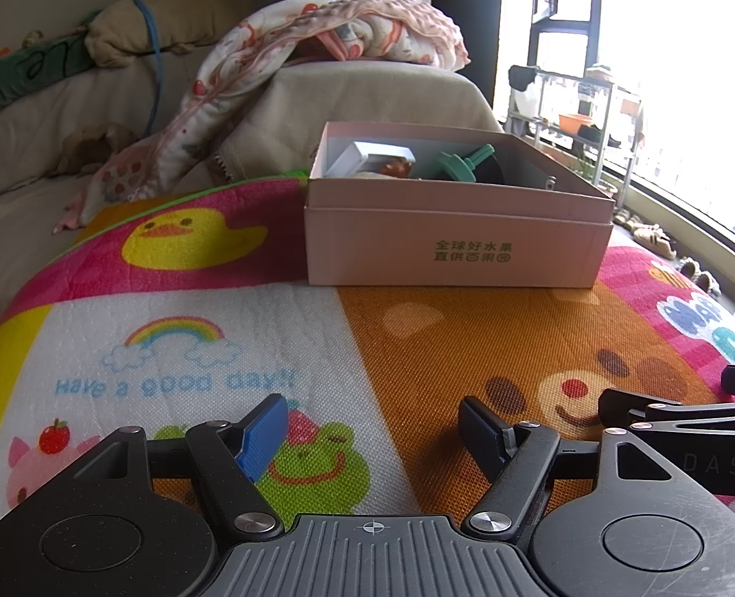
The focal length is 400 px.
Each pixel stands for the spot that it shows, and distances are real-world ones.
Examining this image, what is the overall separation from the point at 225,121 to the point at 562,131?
7.052ft

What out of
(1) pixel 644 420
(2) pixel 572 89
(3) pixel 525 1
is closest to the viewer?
(1) pixel 644 420

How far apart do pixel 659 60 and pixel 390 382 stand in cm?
260.5

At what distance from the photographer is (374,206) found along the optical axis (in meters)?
0.215

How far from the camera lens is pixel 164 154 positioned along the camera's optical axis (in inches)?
16.62

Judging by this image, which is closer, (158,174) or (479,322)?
(479,322)

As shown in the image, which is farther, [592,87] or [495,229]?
[592,87]

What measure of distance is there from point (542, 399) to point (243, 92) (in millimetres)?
448

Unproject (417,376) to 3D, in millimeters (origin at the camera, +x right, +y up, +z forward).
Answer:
(23, -36, 183)

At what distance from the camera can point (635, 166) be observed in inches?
73.44

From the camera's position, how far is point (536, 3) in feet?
7.293

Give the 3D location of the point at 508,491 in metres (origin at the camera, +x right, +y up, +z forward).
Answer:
(0.028, -0.038, 0.069)

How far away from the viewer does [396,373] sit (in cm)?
18.5

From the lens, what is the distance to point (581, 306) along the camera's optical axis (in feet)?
0.770

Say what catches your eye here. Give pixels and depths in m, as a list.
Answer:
- draped patterned blanket [318, 48]: 0.421 m
- white case [371, 158]: 0.337 m
- pale pink cardboard box [456, 249]: 0.232 m
- cartoon play mat [243, 342]: 0.197 m

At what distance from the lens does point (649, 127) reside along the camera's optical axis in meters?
1.741

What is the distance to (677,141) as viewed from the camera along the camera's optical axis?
1.630 m

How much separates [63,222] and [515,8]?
11.346 feet
